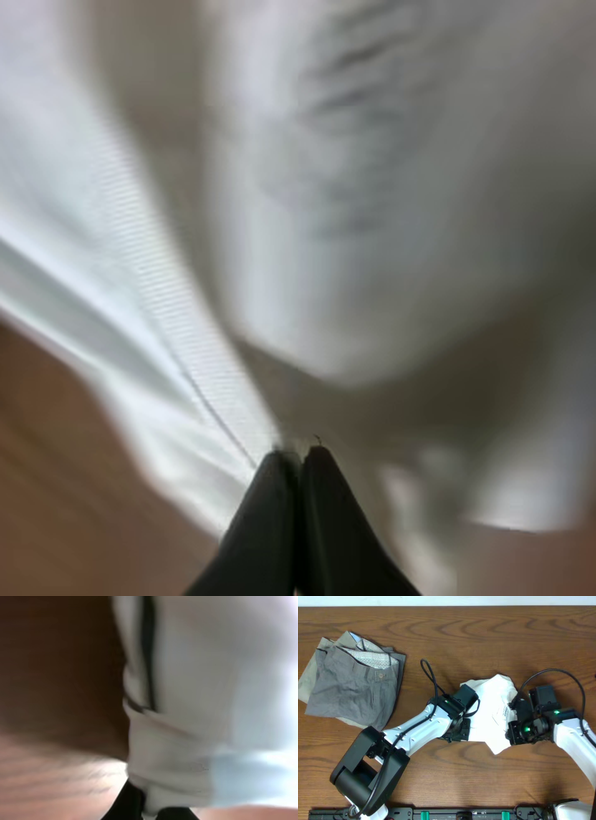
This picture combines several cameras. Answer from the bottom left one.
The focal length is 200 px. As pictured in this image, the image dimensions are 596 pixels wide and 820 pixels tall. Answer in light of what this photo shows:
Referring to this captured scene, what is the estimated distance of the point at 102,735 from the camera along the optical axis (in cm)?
9.5

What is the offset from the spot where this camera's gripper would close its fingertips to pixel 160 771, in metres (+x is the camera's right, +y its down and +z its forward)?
(0.007, -0.001, 0.008)

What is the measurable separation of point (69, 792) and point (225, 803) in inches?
3.65

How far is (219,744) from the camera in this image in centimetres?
10.2

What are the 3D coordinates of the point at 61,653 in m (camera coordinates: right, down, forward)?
(-0.034, -0.021, 0.078)

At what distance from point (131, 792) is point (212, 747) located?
0.170 ft

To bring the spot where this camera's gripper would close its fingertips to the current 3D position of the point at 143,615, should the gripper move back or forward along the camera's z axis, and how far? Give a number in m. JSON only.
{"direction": "back", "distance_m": 0.019}

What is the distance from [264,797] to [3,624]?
0.164 m

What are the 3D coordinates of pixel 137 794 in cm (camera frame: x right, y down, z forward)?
(-0.4, 2.9, 6.9)

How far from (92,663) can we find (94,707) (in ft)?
0.063

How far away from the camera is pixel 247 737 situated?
103 millimetres

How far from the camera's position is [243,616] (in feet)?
0.265

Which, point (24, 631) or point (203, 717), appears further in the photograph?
point (203, 717)

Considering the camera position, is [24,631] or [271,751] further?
[271,751]

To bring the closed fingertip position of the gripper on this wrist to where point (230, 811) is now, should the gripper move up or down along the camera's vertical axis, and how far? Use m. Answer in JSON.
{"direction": "down", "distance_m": 0.033}

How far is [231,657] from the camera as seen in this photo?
0.086 metres

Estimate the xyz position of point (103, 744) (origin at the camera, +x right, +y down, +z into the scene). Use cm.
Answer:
(-2.2, 1.7, 9.7)

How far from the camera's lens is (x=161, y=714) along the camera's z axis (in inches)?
3.65

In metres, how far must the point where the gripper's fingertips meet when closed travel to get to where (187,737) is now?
0.028

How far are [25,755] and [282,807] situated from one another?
0.162m

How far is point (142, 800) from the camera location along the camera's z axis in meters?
0.073

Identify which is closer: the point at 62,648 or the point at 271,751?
the point at 62,648

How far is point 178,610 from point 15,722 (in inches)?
3.22

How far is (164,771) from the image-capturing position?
0.339 ft

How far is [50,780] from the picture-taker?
101 millimetres
